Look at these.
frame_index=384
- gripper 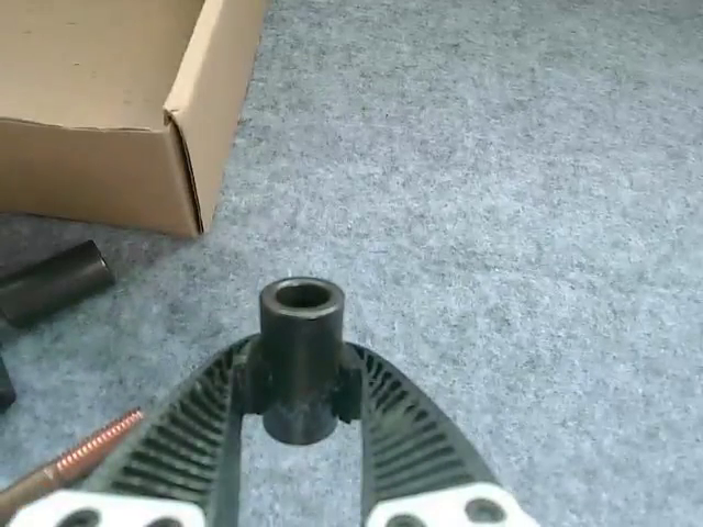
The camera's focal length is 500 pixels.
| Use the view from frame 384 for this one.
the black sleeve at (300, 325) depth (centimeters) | 10.3 |
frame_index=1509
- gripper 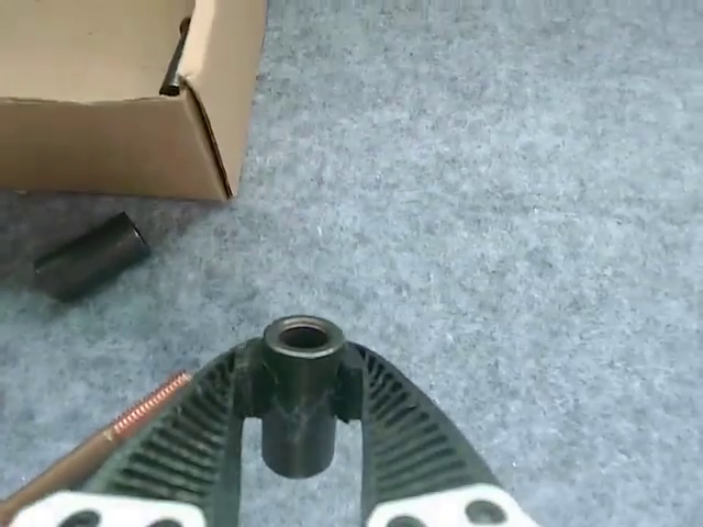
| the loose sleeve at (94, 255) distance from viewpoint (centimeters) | 17.1 |
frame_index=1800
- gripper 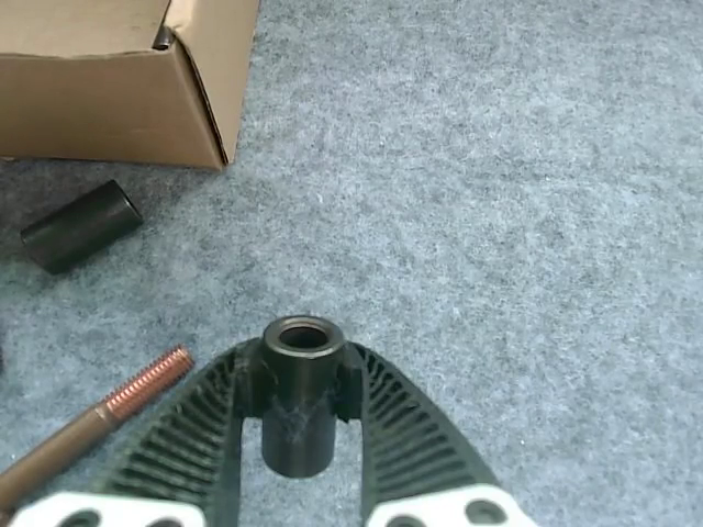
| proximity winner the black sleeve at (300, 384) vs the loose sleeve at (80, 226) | black sleeve |
